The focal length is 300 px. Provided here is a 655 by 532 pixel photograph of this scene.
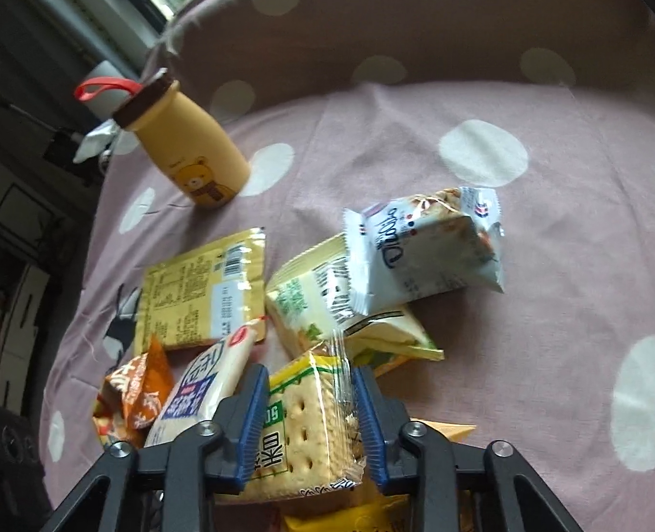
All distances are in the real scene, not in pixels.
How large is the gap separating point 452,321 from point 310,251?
0.286 feet

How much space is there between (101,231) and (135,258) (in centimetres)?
16.5

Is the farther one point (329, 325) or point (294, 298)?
point (294, 298)

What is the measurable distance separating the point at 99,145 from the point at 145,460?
0.67 m

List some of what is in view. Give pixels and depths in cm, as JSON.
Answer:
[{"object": "pink cloth", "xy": [481, 304], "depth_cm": 13.4}, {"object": "white-and-blue packet", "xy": [428, 256], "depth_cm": 11.8}, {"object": "yellow bottle", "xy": [190, 153], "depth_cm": 21.4}, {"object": "cracker packet", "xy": [308, 425], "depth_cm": 8.8}]

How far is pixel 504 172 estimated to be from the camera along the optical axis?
0.16m

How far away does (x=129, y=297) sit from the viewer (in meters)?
0.24

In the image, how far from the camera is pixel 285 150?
261 millimetres

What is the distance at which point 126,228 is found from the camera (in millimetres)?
313

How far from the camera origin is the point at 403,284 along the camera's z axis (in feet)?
0.41

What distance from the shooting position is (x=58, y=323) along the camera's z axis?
1203mm

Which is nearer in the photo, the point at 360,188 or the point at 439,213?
the point at 439,213

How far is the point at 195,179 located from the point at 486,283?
0.761 ft

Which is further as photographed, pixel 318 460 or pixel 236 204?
pixel 236 204

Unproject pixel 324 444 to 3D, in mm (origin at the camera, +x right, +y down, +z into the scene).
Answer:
(0, 55, 80)

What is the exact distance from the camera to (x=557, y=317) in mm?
114

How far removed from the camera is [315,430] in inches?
3.34

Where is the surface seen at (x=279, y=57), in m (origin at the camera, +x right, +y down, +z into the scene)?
(-0.056, -0.270, 0.308)
